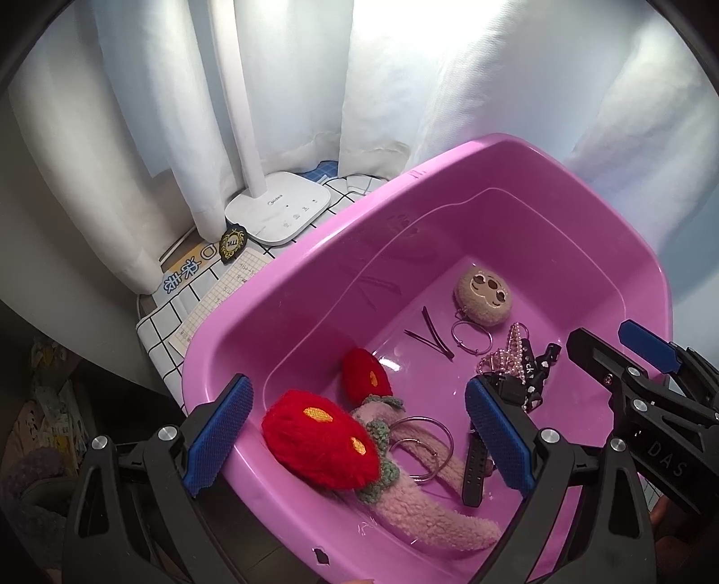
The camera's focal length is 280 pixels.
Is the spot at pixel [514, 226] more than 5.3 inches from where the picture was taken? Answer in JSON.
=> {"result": true}
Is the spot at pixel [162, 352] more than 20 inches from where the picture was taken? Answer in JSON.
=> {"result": false}
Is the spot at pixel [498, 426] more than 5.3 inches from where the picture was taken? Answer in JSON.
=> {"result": false}
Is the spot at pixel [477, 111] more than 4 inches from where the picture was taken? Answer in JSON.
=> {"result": true}
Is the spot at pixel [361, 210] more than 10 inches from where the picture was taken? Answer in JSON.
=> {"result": false}
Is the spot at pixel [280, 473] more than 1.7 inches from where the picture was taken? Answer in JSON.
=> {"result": true}
